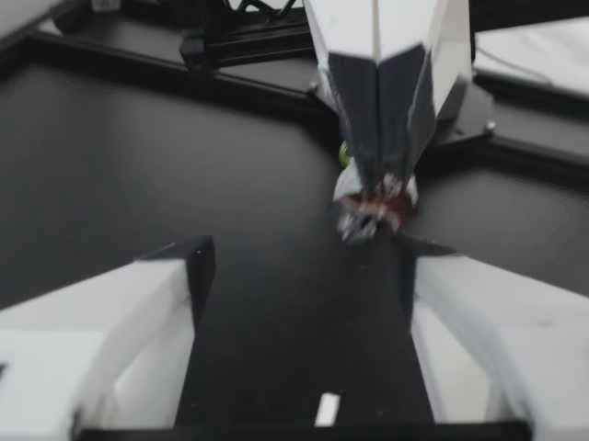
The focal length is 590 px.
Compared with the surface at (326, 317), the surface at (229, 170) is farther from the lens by 0.119 metres.
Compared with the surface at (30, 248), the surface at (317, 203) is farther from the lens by 0.084 metres.
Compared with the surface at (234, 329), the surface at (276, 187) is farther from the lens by 0.126 metres.
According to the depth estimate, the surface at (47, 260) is 0.406 metres from the camera.
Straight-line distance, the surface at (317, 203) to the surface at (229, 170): 0.086 metres.
